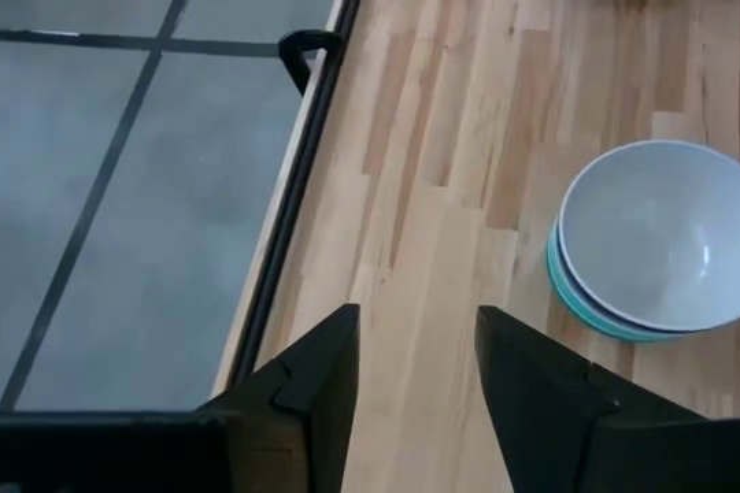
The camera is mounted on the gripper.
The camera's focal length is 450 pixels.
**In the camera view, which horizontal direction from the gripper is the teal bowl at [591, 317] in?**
Right

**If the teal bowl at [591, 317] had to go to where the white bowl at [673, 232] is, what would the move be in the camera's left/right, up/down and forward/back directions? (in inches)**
Right by 2.4 inches; up by 2.9 inches; back by 0.6 inches

